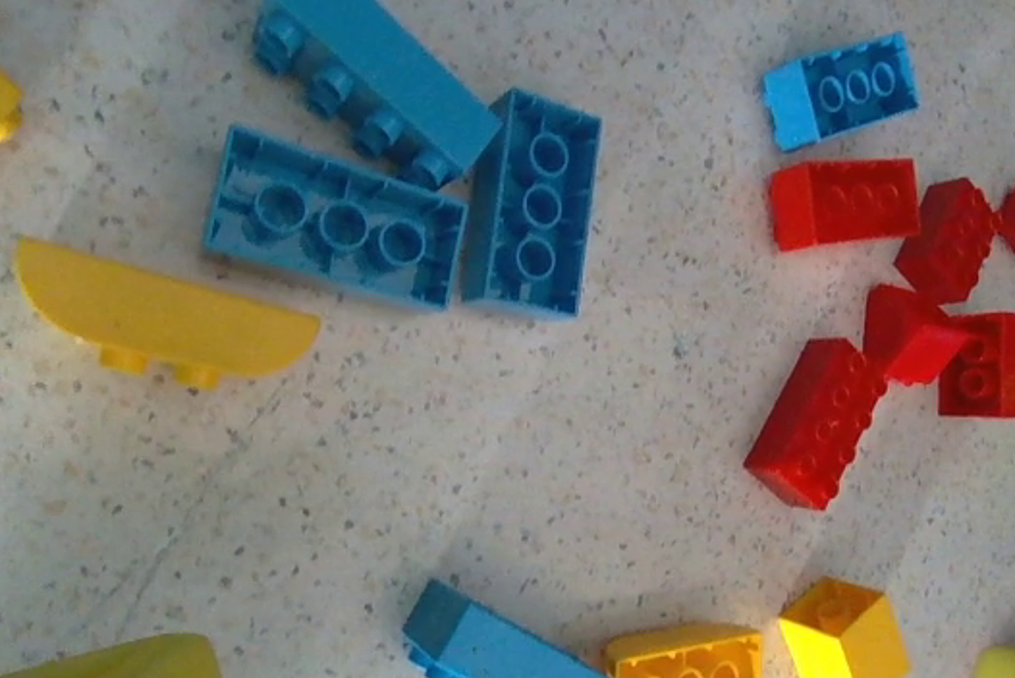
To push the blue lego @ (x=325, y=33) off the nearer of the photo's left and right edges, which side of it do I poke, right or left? right
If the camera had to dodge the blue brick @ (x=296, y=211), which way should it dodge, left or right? right
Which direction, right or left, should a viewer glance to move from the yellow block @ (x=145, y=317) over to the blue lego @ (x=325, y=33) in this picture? right
